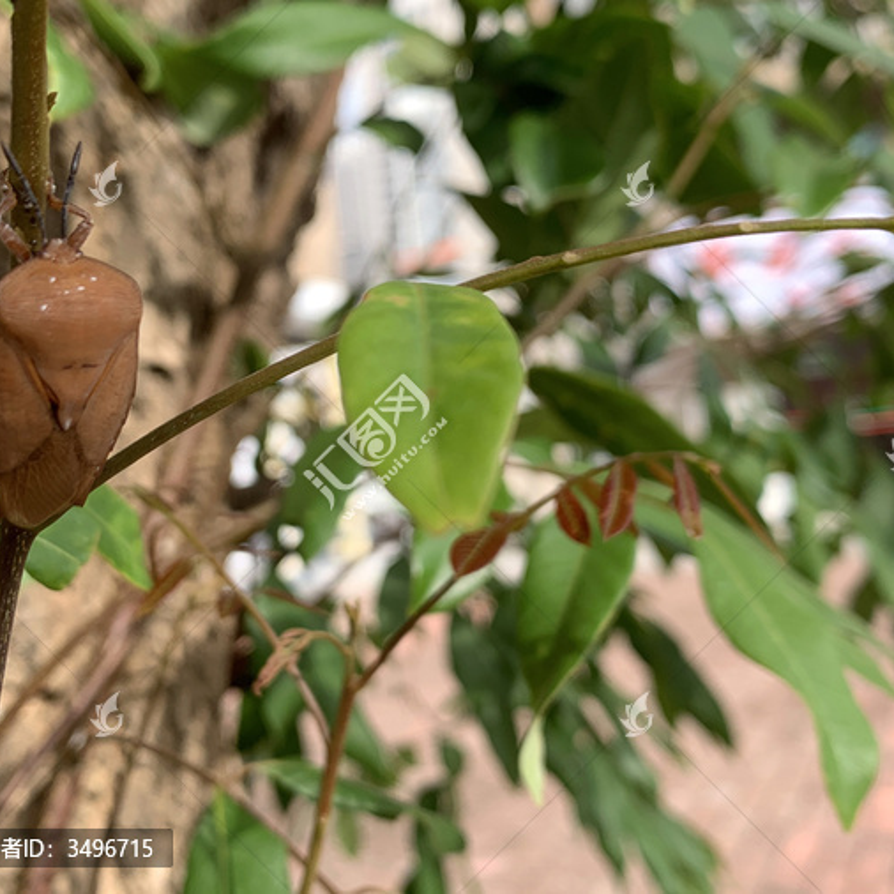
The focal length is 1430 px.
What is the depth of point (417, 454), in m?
0.103
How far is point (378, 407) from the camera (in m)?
0.104
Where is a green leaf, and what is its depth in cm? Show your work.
Pixel: (780, 636)
Endpoints: (652, 484), (875, 778)
Size in pixels = sqrt((875 - 652)^2 + (778 - 484)^2) = 369 px
Actual size: about 4.7 cm
Distance = focal length * actual size / size in pixels = 1430 * 4.7 / 369 = 18.2 cm
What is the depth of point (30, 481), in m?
0.111
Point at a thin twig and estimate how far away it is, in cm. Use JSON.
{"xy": [479, 281], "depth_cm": 11.8}
